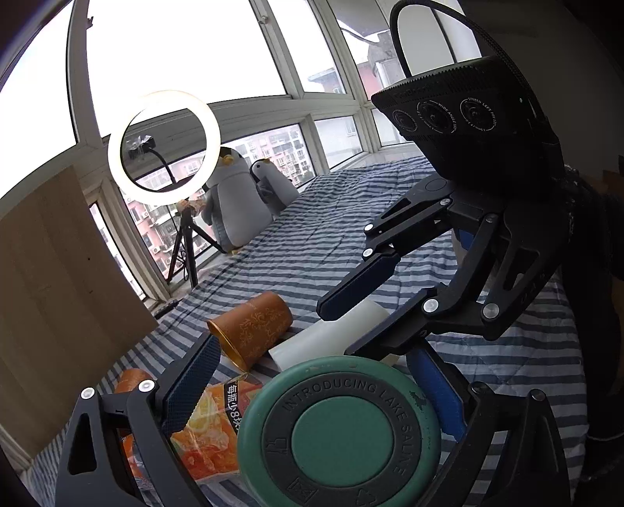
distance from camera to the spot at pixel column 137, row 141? about 15.0 inches
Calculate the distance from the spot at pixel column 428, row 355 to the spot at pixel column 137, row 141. about 24.5 inches
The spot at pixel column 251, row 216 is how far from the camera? about 24.7 inches
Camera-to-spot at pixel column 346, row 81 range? about 50.0 inches
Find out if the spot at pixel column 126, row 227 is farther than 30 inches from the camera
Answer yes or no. no
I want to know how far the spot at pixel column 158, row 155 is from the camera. about 15.7 inches
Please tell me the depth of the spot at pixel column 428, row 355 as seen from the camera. about 3.5 inches
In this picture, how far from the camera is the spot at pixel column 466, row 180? about 4.8 inches
